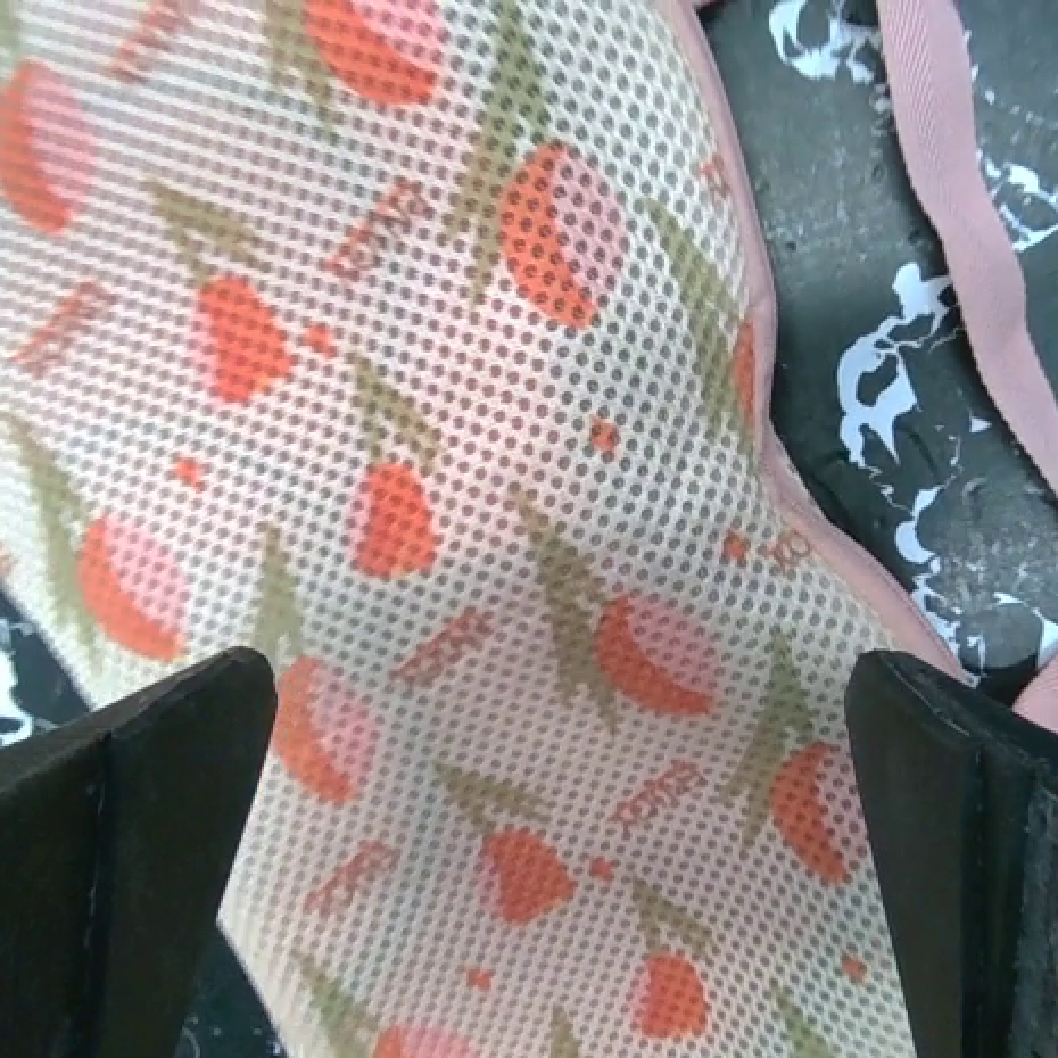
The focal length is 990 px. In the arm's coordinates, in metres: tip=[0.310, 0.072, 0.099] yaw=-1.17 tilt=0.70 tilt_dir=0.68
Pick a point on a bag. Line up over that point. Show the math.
Bag: pixel (310, 262)
Spot straight below the gripper: (602, 613)
Error right in the image: about -0.051 m
Error up in the image: about 0.062 m
Image right, in the arm's axes = (cos(yaw), sin(yaw)) = (cos(-1.17), sin(-1.17)) = (0.390, -0.921)
Image up, in the arm's axes = (-sin(yaw), cos(yaw)) = (0.921, 0.390)
Move = error right * image right + error up * image up = -0.051 * (0.390, -0.921) + 0.062 * (0.921, 0.390) = (0.037, 0.071) m
Target = tip + move = (0.310, 0.072) + (0.037, 0.071) = (0.347, 0.143) m
Length of the move = sqrt(0.037^2 + 0.071^2) = 0.080 m
Lined up already (within 0.02 m)? 0.080 >= 0.02, so no
